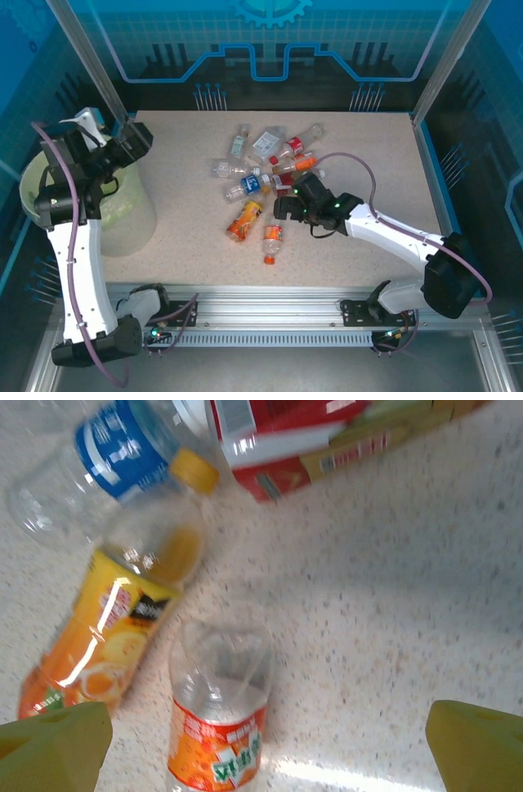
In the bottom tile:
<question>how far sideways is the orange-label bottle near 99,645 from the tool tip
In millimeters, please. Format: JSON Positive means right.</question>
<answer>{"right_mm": -102}</answer>
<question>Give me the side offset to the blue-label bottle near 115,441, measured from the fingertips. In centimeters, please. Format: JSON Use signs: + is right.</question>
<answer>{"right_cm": -9.2}</answer>
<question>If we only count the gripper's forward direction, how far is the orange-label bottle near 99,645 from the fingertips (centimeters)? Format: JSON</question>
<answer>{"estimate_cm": 9.3}</answer>
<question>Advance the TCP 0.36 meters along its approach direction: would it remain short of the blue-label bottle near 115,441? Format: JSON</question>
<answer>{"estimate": false}</answer>
